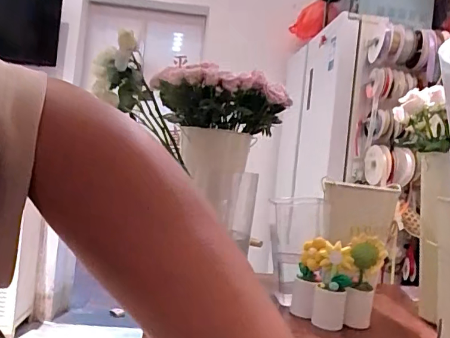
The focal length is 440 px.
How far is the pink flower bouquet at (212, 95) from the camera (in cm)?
114.1
